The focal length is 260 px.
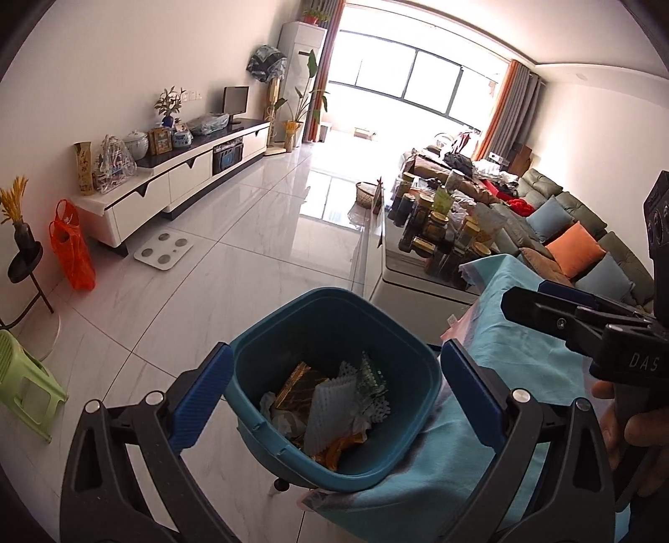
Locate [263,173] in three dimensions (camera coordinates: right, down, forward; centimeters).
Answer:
(-70.2, -92.7, 227.7)

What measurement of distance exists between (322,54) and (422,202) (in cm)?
298.5

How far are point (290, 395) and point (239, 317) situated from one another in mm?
772

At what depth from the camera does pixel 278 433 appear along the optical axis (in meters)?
0.174

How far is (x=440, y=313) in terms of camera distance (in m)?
0.919

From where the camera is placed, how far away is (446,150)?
3.303m

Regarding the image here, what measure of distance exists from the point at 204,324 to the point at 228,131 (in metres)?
1.686

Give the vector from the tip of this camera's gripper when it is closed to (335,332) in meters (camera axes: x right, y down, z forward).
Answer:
(-0.001, 0.051, 0.214)

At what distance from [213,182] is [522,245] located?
7.938ft

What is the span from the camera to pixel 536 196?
2.055 m

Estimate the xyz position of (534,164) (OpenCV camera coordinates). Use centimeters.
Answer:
(271.5, -144.6, 253.5)

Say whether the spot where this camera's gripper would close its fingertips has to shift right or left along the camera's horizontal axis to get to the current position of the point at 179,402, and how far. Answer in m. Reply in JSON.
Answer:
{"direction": "left", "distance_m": 0.050}

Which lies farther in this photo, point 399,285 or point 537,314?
point 399,285

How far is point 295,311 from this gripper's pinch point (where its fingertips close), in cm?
16.4

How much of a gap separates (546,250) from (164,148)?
286.9 centimetres

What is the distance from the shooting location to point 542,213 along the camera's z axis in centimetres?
176.8

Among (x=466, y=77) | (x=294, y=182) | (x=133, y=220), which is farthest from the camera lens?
(x=466, y=77)

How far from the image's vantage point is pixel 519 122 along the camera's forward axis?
2545 mm

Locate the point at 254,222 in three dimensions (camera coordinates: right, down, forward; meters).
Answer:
(-0.534, -0.306, 1.601)

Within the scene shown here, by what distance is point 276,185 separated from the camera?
2118 millimetres

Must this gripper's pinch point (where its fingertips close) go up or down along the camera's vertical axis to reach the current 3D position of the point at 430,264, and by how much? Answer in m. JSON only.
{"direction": "up", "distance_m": 0.055}

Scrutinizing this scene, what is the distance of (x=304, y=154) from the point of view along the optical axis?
300.9 cm

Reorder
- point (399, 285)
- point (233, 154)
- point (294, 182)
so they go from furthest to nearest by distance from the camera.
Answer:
point (294, 182), point (233, 154), point (399, 285)

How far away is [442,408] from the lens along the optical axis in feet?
0.674

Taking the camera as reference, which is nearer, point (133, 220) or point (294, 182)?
point (133, 220)

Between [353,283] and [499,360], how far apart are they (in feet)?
3.812

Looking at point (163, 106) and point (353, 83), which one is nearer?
point (163, 106)
